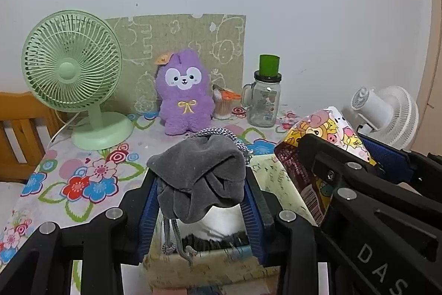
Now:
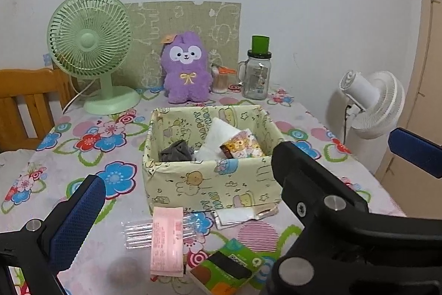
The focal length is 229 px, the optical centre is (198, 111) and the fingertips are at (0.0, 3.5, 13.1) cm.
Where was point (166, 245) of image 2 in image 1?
out of view
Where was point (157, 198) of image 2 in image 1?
[157, 281]
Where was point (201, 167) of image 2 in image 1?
[207, 259]
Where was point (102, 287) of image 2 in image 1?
out of view
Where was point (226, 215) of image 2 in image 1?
[236, 292]
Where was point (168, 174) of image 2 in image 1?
[169, 267]
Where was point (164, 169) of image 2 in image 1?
[165, 263]
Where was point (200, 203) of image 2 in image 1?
[206, 282]
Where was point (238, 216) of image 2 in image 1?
[249, 293]
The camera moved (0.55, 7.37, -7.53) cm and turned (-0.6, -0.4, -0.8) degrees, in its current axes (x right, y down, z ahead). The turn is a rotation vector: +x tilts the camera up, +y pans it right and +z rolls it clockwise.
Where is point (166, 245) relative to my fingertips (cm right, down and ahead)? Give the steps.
In image 1: out of view, so can't triangulate
Estimated depth ≈ 23.7 cm
Right of the camera ≈ -3.8 cm
Down from the camera ≈ 16.0 cm
From the fingertips = (right, down, depth) − fingertips = (-3.8, 16.0, 23.7) − (0.0, 3.5, 13.1) = (-3.8, 12.5, 10.6) cm
Would the fingertips close on that exact spot? no
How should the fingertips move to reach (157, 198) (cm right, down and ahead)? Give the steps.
In image 1: (157, 281)
Lens distortion: too large to triangulate
Estimated depth ≈ 27.8 cm
Right of the camera ≈ -5.3 cm
Down from the camera ≈ 11.2 cm
From the fingertips = (right, down, depth) − fingertips = (-5.3, 11.2, 27.8) − (0.0, 3.5, 13.1) = (-5.3, 7.7, 14.7) cm
Would the fingertips close on that exact spot? no
